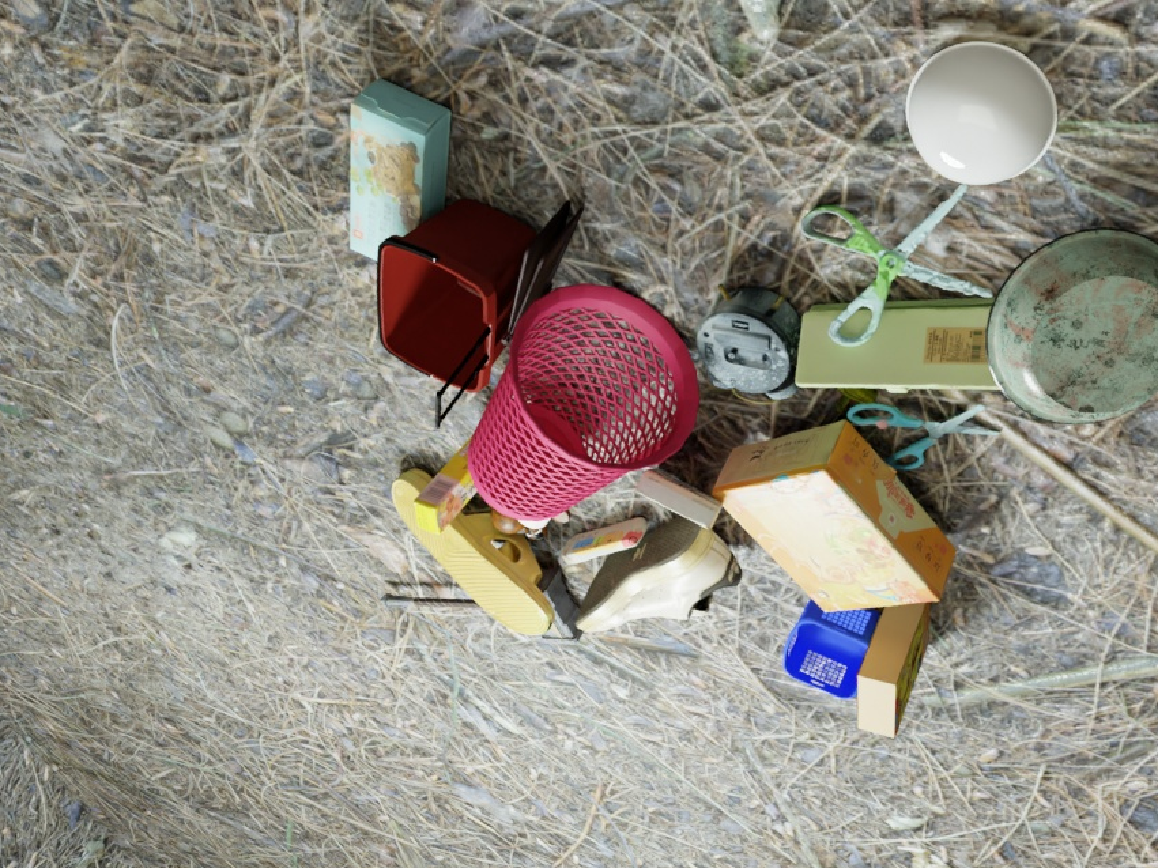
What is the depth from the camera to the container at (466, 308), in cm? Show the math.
Edge pixels: (473, 199), (420, 372)
True span across the view: about 16.5 cm
Span in the image = sqrt((473 - 420)^2 + (372 - 199)^2) = 181 px
Focal length: about 1250 px
Distance from the camera = focal length * true span / span in the image = 1250 * 16.5 / 181 = 114.0 cm
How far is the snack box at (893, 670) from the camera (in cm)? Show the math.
Edge pixels: (914, 604), (869, 732)
True span across the view: about 14.0 cm
Span in the image = sqrt((914 - 869)^2 + (732 - 604)^2) = 136 px
Distance from the camera = focal length * true span / span in the image = 1250 * 14.0 / 136 = 128.7 cm
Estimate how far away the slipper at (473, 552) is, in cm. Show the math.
Edge pixels: (404, 471), (552, 627)
True span across the view: about 25.7 cm
Span in the image = sqrt((552 - 404)^2 + (627 - 471)^2) = 215 px
Distance from the camera = focal length * true span / span in the image = 1250 * 25.7 / 215 = 149.4 cm
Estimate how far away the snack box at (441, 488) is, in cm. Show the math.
Edge pixels: (467, 442), (424, 530)
True span across the view: about 10.5 cm
Span in the image = sqrt((467 - 424)^2 + (530 - 442)^2) = 98 px
Distance from the camera = focal length * true span / span in the image = 1250 * 10.5 / 98 = 133.9 cm
